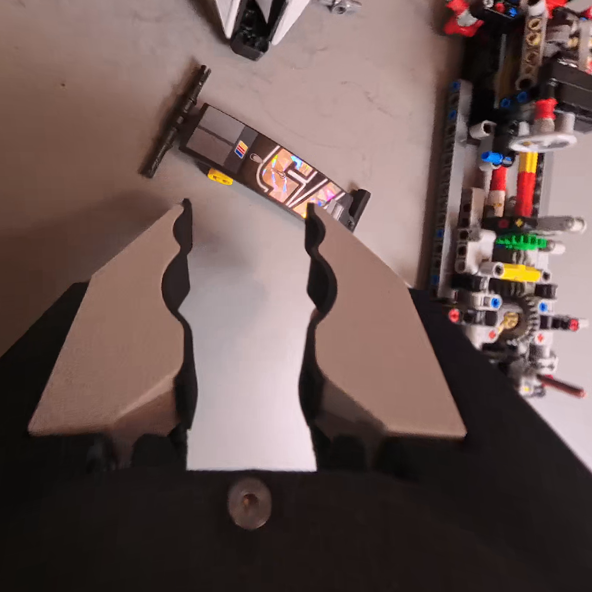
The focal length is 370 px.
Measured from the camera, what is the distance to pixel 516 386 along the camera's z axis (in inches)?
8.14

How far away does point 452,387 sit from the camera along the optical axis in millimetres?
76

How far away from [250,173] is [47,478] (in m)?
0.133

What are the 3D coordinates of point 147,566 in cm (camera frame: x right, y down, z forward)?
(-1.8, 3.1, 4.8)

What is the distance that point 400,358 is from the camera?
80mm

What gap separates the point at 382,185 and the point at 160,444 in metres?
0.173

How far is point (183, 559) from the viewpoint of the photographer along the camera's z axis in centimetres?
4.8

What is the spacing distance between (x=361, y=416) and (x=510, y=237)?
169mm

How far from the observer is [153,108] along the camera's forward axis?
0.481 ft

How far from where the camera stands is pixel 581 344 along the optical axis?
27.3 centimetres

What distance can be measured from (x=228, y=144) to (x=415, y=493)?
142mm

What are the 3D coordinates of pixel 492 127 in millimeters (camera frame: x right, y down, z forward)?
(99, -89, 195)

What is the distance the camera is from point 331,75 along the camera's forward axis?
0.579ft

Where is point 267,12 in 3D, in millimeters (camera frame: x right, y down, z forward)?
(-14, -134, 156)

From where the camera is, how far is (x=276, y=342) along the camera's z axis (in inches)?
7.44

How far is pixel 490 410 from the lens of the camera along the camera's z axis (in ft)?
0.241
